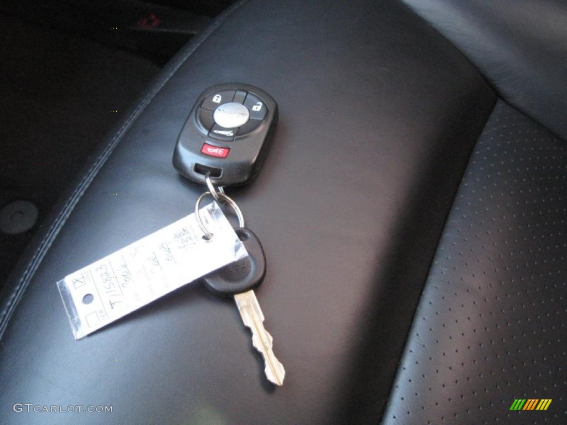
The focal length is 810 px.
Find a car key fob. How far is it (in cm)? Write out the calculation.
Position in the image: (226, 134)
Opposite edges: (190, 179), (262, 91)
Apparent size = √((262 - 190)² + (179 - 91)²) = 114 px
True size ≈ 5.7 cm
Depth = focal length · true size / apparent size = 810 · 5.7 / 114 = 40.5 cm
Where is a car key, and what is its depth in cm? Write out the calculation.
Position in the image: (246, 297)
Opposite edges: (235, 229), (273, 382)
Apparent size = √((273 - 235)² + (382 - 229)²) = 158 px
True size ≈ 7.3 cm
Depth = focal length · true size / apparent size = 810 · 7.3 / 158 = 37.4 cm
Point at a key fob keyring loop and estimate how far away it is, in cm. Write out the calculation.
Position in the image: (222, 199)
Opposite edges: (195, 216), (239, 207)
Apparent size = √((239 - 195)² + (216 - 207)²) = 45 px
True size ≈ 2.2 cm
Depth = focal length · true size / apparent size = 810 · 2.2 / 45 = 39.6 cm
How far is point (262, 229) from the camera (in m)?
0.392
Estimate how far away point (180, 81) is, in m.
0.452
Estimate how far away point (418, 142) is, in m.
0.439
